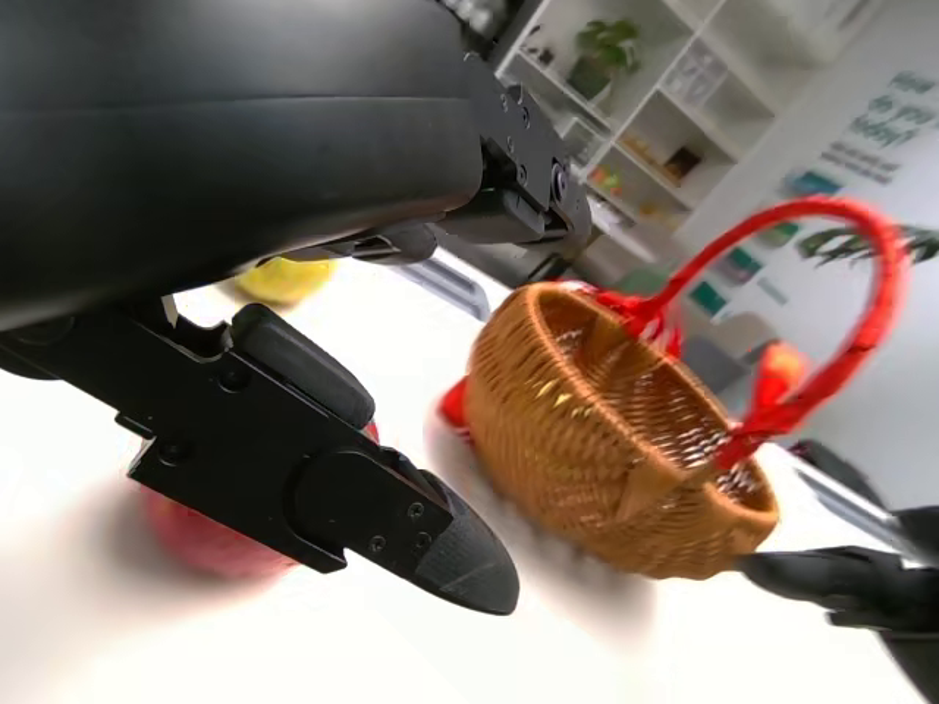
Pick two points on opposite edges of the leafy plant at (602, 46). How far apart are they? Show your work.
Real size: about 35.2 cm
Edge pixels: (580, 48), (637, 45)
Size in the image = sqrt((637 - 580)^2 + (48 - 45)^2) = 57 px
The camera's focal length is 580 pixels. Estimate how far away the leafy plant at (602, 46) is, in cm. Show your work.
Depth = focal length * real size / size in the image = 580 * 35.2 / 57 = 358.2 cm
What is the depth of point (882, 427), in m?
2.418
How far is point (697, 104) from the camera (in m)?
3.673
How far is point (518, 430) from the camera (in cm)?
27.1
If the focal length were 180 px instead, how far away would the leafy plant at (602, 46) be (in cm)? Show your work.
Depth = focal length * real size / size in the image = 180 * 35.2 / 57 = 111.2 cm
